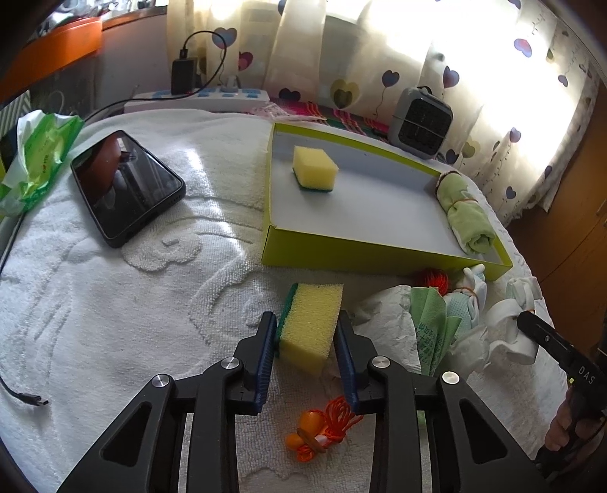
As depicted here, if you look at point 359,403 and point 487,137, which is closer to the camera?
point 359,403

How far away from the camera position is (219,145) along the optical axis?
0.686ft

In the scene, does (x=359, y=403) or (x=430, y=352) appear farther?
(x=430, y=352)

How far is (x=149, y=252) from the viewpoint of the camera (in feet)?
0.426

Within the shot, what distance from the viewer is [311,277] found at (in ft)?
0.504

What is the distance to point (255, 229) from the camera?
16.8cm

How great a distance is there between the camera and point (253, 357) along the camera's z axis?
7.9 centimetres

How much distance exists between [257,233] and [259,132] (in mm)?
161

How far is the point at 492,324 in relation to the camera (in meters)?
0.139

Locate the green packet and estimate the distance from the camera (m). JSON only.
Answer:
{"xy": [431, 334], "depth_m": 0.110}

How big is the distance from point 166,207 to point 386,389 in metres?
0.173

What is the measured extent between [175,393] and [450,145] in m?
0.701

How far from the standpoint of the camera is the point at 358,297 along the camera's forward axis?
6.09 inches

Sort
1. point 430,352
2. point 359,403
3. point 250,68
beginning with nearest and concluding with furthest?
point 359,403 → point 430,352 → point 250,68

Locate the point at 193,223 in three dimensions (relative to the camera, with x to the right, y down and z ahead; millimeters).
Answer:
(-78, -25, 154)

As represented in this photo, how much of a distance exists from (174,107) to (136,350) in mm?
349

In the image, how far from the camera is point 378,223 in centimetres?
19.9

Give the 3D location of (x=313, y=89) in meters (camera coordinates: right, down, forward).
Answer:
(0.022, -0.346, 0.390)
